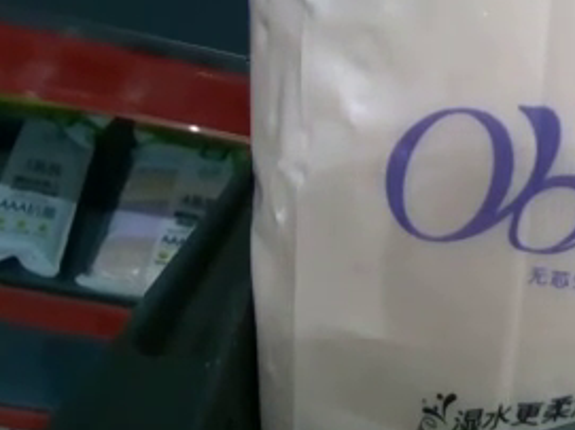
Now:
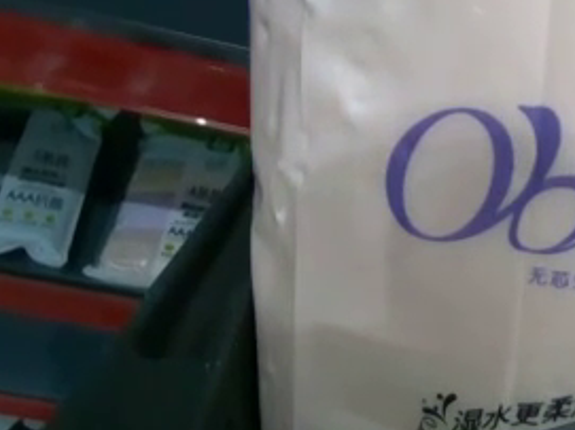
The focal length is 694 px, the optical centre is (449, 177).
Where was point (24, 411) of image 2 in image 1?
[15, 423]
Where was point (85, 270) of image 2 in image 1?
[78, 279]
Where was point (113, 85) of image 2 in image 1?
[107, 93]
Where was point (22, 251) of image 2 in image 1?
[14, 260]
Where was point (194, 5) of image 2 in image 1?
[187, 13]
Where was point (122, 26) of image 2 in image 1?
[116, 34]
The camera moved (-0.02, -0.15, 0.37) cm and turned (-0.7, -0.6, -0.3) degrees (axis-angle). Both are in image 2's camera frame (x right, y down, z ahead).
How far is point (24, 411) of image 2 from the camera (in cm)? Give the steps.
Match in image 1: (15, 423)
Lens distortion: small
Corrected for the turn = (15, 423) rotated by (0.7, 0.6, 0.3) degrees = (26, 410)
Disparity in x = 26 - 24 = 2 px, too small to triangulate
Estimated depth: about 97.6 cm
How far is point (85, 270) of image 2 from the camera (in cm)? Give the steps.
Match in image 1: (78, 279)
Lens distortion: small
Corrected for the turn = (78, 279) rotated by (0.7, 0.6, 0.3) degrees = (87, 268)
Disparity in x = 87 - 85 = 2 px, too small to triangulate
Estimated depth: about 69.6 cm
